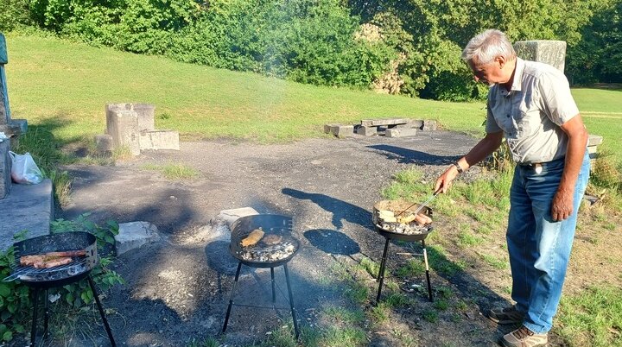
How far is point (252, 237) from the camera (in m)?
3.430
